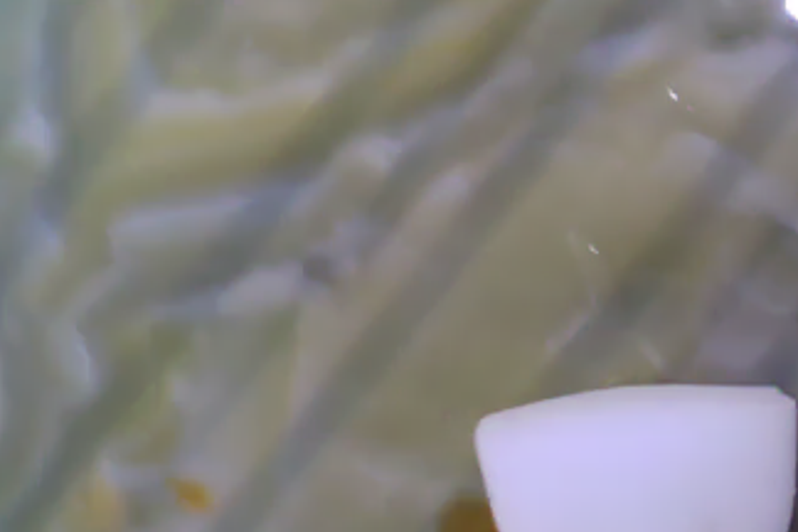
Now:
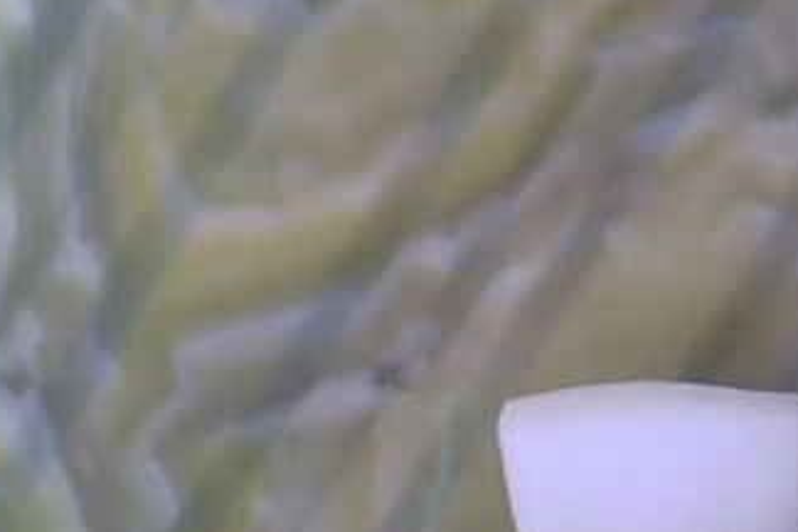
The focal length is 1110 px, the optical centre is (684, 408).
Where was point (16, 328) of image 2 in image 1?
out of view
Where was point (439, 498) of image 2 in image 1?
[357, 398]
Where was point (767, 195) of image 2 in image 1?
[708, 126]
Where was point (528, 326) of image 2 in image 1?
[461, 233]
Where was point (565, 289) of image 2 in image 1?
[501, 200]
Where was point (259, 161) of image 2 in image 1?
[215, 47]
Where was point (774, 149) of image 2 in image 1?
[716, 81]
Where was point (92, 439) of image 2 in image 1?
[20, 305]
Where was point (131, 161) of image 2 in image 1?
[93, 36]
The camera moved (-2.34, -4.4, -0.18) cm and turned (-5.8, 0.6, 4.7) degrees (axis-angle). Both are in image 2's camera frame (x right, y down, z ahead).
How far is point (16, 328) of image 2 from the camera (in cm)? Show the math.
In image 1: out of view, so can't triangulate
Depth by eye ~ 24.8 cm
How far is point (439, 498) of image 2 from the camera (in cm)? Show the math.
In image 1: (357, 398)
Lens distortion: small
With the camera's turn undone = (357, 398) rotated by (5.8, -0.6, -4.7) degrees = (338, 313)
Disparity in y = 313 - 498 = -185 px
Pixels from centre = 313 - 408 = -95 px
Depth = (focal length * move down - pixels from centre * move ahead) / disparity = (1110 * (-4.4) - (-95) * (-0.18)) / (-185) = (-4884 - 17.1) / (-185) = -4901.1 / (-185) = 26.5 cm
